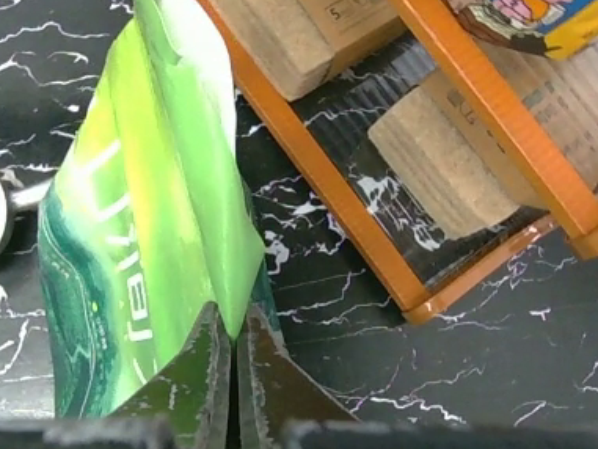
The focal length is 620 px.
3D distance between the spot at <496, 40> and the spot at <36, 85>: 300 mm
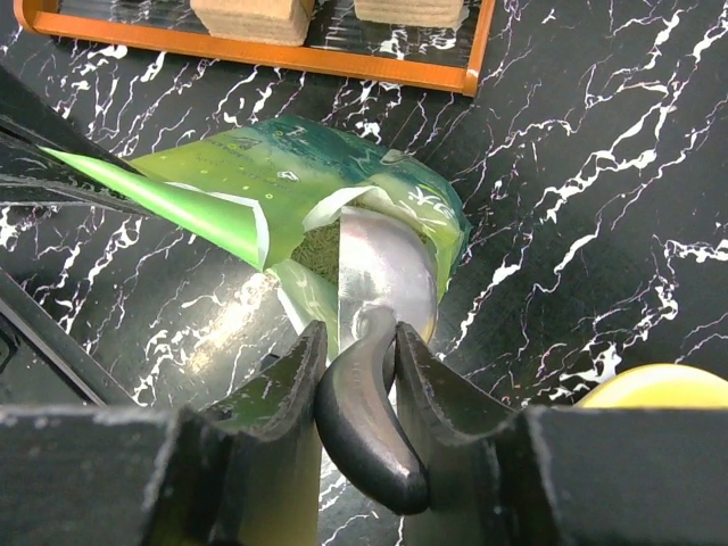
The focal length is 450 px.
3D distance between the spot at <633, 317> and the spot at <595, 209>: 104 mm
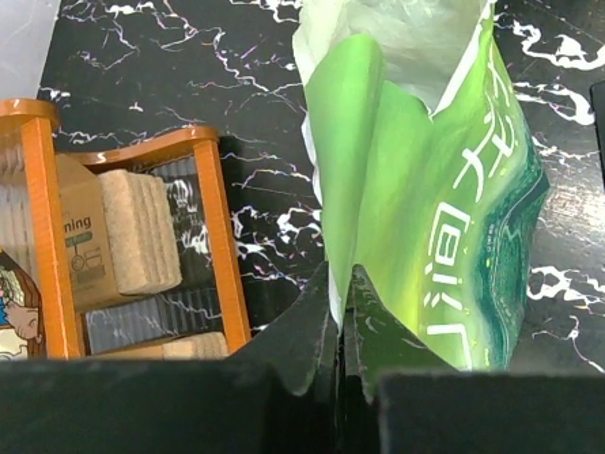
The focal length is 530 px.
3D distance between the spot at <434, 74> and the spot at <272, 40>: 317 mm
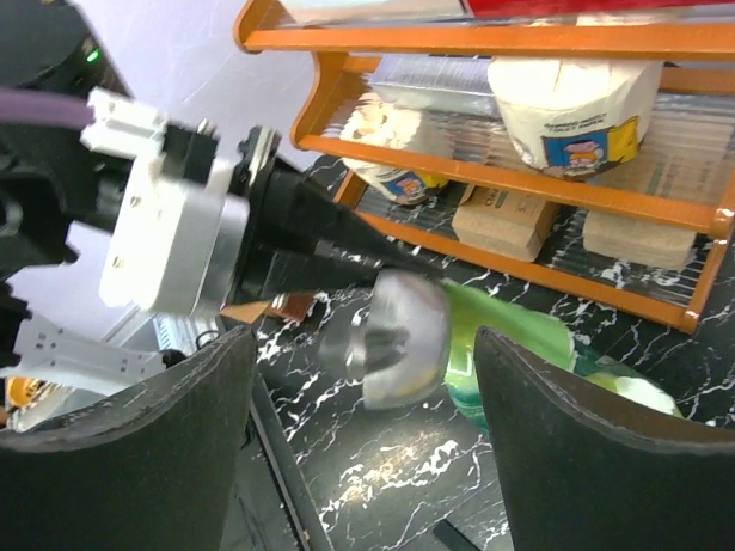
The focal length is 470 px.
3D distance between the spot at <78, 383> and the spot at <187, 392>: 534 mm
